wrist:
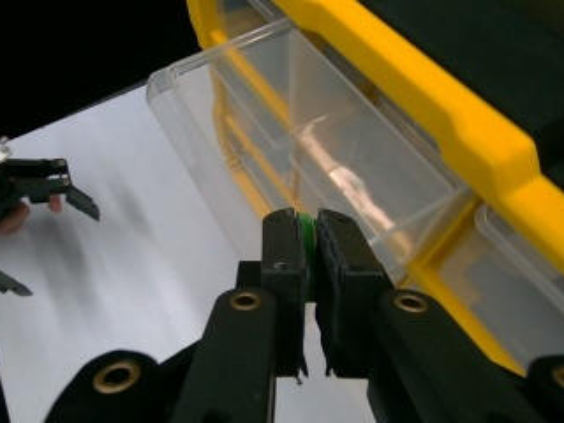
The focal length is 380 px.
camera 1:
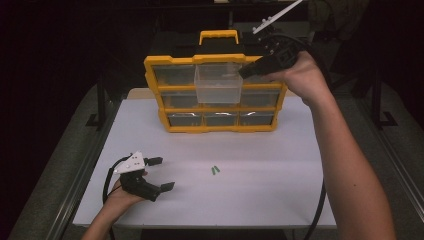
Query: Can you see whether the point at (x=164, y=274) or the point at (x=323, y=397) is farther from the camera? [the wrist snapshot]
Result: The point at (x=164, y=274).
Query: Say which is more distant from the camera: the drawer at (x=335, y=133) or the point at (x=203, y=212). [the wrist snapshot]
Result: The point at (x=203, y=212).
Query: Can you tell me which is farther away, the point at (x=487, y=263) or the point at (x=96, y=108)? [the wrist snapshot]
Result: The point at (x=96, y=108).
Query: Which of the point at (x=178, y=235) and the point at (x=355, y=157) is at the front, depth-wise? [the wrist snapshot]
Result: The point at (x=355, y=157).
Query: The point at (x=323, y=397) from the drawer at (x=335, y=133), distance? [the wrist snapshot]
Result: 10.7 inches.
